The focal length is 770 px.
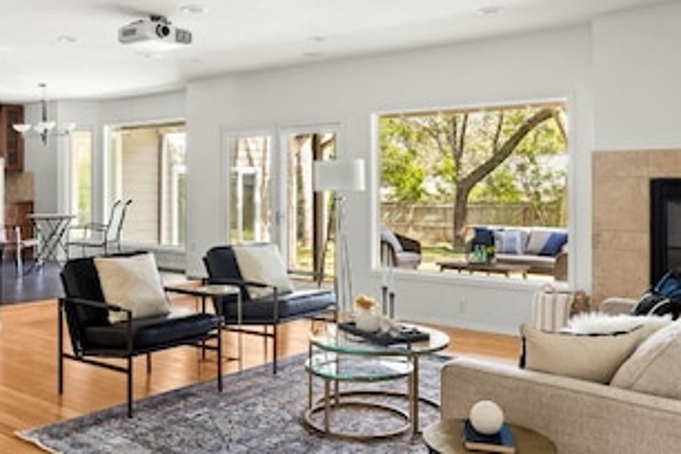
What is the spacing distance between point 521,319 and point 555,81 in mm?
2022

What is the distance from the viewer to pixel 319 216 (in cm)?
873

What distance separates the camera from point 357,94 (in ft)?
24.9

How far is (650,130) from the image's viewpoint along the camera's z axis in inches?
227

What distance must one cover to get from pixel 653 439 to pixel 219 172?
23.0ft

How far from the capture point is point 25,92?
1021 centimetres

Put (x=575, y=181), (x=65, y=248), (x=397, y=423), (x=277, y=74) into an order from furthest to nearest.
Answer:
(x=65, y=248) → (x=277, y=74) → (x=575, y=181) → (x=397, y=423)

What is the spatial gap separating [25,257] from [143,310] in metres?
8.20

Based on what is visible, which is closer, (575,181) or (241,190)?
(575,181)

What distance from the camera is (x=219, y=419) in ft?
13.9

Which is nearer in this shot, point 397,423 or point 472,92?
point 397,423

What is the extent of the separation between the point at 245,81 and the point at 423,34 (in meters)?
2.76

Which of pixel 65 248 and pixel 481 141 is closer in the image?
pixel 481 141

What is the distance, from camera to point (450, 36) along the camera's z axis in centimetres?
657

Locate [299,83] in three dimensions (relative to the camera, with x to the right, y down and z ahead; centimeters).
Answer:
(-45, -152, 806)

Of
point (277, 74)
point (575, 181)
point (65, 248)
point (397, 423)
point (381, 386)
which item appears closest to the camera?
point (397, 423)

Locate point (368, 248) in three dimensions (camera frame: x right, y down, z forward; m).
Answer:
(0.25, 0.20, 7.69)

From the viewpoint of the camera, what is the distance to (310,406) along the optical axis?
4.40 metres

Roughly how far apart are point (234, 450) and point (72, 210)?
28.9ft

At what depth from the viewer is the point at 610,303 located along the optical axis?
4.81 m

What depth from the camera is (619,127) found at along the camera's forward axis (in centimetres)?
587

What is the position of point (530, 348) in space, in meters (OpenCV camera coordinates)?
(0.67, 0.43, 2.86)

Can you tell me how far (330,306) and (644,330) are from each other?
10.5ft
